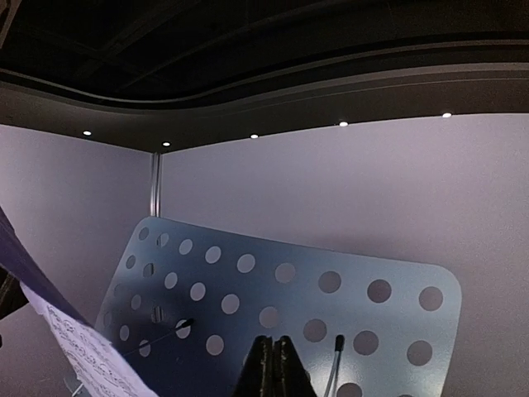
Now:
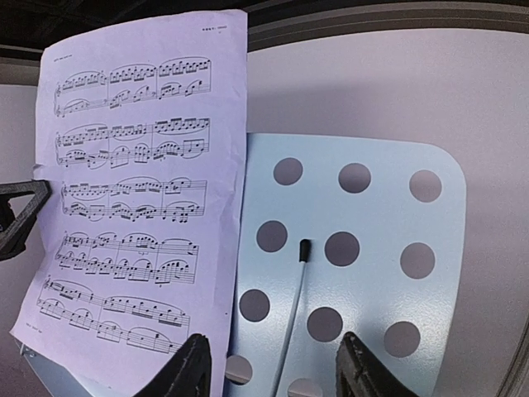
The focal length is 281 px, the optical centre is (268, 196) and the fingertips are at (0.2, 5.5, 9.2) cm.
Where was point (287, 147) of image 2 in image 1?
[329, 262]
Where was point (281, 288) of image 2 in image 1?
[320, 368]
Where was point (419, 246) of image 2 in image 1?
[421, 343]
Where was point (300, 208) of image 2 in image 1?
[337, 311]
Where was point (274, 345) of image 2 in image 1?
out of view
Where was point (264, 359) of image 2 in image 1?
out of view
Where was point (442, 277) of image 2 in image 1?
[436, 366]
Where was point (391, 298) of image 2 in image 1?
[398, 379]
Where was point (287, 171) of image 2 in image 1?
[329, 282]
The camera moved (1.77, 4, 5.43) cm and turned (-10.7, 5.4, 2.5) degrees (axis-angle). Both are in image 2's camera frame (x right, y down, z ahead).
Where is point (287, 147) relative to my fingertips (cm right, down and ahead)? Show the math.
In image 1: (329, 262)
Lens distortion: small
With the camera's turn undone = (329, 262) rotated by (10.7, -5.4, -2.5) degrees = (302, 206)
Shift in y = 206 − 147 = 59 px
Pixels from centre = 206 − 196 = 10 px
Depth = (focal length × move down − pixels from centre × move ahead) / shift = (281 × 4 − 10 × 5.43) / 59 = (1124 − 54.3) / 59 = 1069.7 / 59 = 18.1 cm
Right of the camera = (x − centre x) × depth / focal length = (287 − 268) × 18.1 / 281 = 1.2 cm
Down from the camera = (y − centre y) × depth / focal length = (147 − 196) × 18.1 / 281 = -3.2 cm
Offset = (right, down, depth) − fingertips = (1.2, -3.2, 18.1) − (0.2, 5.5, 9.2) = (1.0, -8.7, 8.9) cm
Between the fingers? no
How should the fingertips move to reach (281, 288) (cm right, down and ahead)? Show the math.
In image 1: (320, 368)
Lens distortion: too large to triangulate
Depth ≈ 14.9 cm
Right of the camera = (x − centre x) × depth / focal length = (281 − 268) × 14.9 / 281 = 0.7 cm
Down from the camera = (y − centre y) × depth / focal length = (288 − 196) × 14.9 / 281 = 4.9 cm
Offset = (right, down, depth) − fingertips = (0.7, 4.9, 14.9) − (0.2, 5.5, 9.2) = (0.5, -0.6, 5.7) cm
Between the fingers? no
